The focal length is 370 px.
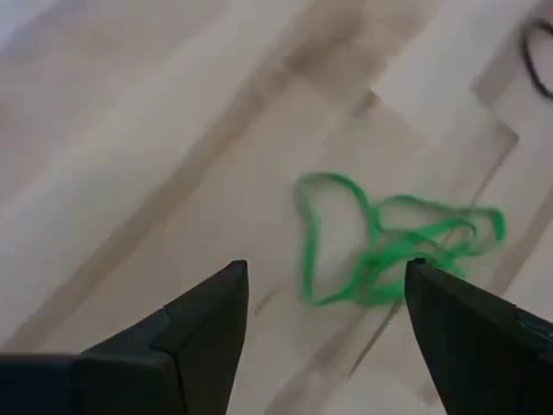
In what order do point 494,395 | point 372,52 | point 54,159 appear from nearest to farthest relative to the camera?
1. point 494,395
2. point 54,159
3. point 372,52

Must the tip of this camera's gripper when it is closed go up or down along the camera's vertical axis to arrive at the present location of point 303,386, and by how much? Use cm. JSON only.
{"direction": "down", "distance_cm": 6.6}

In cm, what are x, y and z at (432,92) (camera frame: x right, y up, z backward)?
(9.1, 6.7, -21.2)

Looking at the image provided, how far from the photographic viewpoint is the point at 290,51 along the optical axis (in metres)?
0.205

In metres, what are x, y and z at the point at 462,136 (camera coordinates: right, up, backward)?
(0.108, 0.041, -0.210)

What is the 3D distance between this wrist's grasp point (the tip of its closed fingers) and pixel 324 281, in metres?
0.080

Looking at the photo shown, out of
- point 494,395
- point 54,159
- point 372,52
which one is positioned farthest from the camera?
point 372,52

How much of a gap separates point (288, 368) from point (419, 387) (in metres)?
0.069

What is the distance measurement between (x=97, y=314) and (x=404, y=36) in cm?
22.1

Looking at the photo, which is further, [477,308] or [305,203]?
[305,203]

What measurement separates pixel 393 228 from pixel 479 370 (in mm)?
130

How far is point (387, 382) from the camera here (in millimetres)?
182

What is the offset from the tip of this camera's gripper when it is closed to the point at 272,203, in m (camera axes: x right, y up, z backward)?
(-0.017, 0.022, -0.081)

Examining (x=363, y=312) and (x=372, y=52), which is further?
(x=372, y=52)

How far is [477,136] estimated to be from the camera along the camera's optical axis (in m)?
0.211

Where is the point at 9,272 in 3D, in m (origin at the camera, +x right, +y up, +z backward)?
(-0.118, -0.029, -0.170)

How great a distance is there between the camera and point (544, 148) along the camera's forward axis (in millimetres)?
216

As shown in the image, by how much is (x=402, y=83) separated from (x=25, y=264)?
0.696 ft

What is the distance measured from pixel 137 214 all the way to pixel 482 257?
0.182m

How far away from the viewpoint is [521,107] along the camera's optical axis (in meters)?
0.219

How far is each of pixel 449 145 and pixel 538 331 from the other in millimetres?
165

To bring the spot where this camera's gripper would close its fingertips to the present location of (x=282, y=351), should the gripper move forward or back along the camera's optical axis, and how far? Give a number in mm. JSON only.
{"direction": "forward", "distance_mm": 70}

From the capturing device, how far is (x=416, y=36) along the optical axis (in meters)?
0.217

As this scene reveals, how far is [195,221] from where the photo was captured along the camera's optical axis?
184mm

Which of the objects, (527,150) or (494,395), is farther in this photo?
(527,150)

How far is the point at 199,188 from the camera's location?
0.612ft

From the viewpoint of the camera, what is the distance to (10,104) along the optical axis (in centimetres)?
18.2
